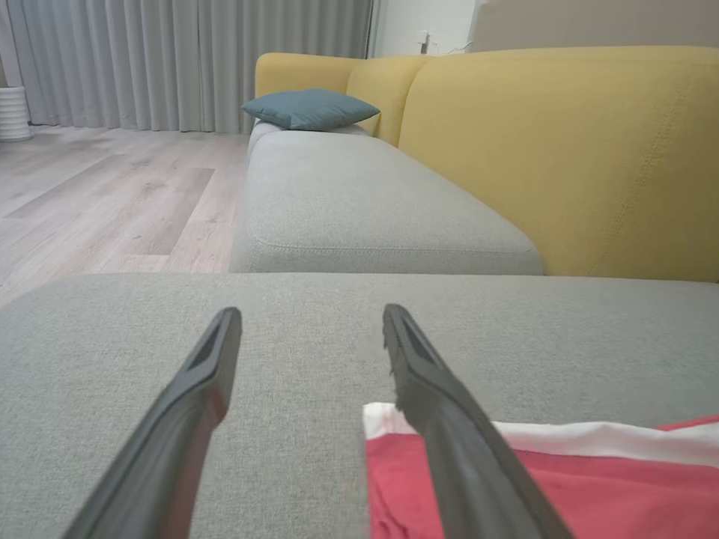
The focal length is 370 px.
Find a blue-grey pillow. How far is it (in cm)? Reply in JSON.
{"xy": [314, 109], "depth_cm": 156.0}
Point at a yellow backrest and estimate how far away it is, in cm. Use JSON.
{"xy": [618, 143], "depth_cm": 55.8}
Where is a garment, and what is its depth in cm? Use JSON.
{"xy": [687, 480], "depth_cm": 19.0}
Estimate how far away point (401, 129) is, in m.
1.50
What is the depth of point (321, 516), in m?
0.19
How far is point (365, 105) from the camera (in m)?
1.68
